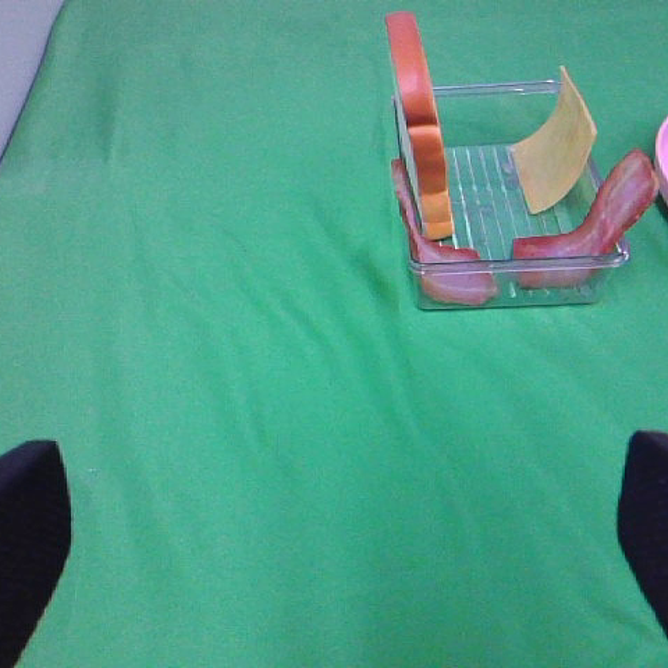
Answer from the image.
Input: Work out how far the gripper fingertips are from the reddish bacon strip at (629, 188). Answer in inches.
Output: 14 in
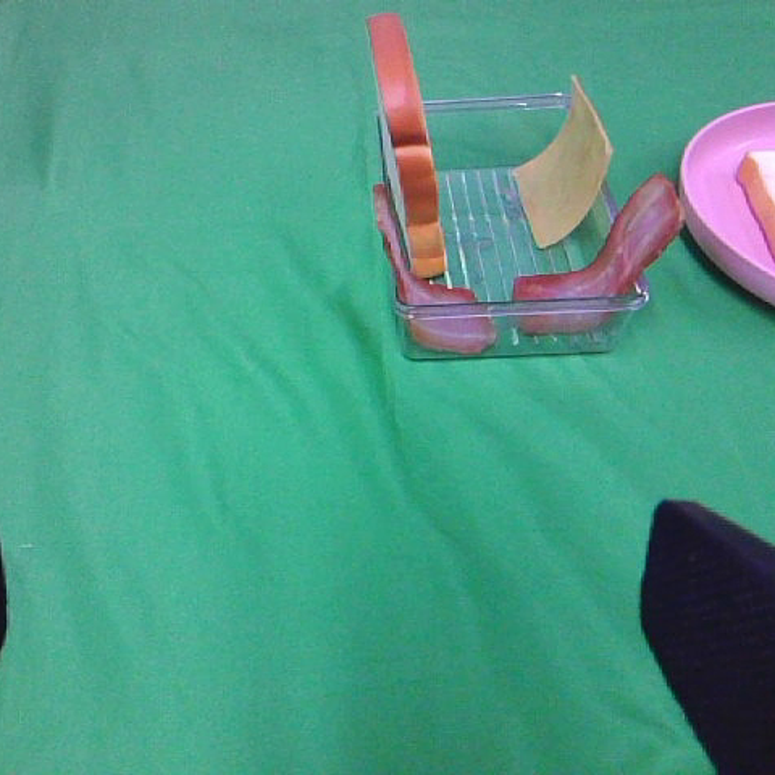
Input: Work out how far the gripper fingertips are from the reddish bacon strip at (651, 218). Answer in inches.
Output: 14 in
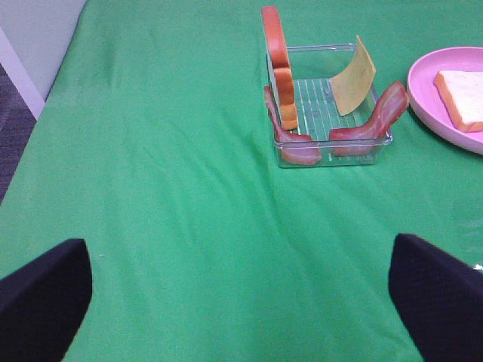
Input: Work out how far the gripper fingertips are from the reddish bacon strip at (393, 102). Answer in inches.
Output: 14 in
